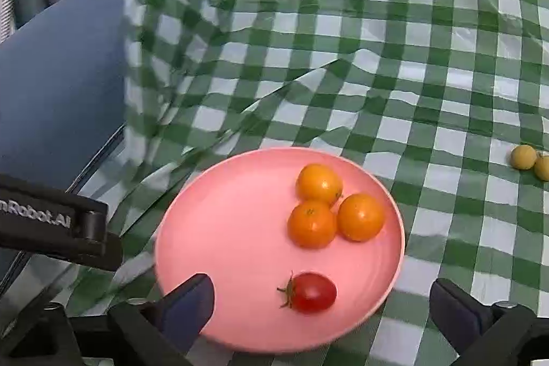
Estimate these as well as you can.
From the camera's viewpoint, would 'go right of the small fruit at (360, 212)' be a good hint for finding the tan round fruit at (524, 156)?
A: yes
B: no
A
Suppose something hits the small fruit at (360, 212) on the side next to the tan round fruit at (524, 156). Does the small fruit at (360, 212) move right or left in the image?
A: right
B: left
B
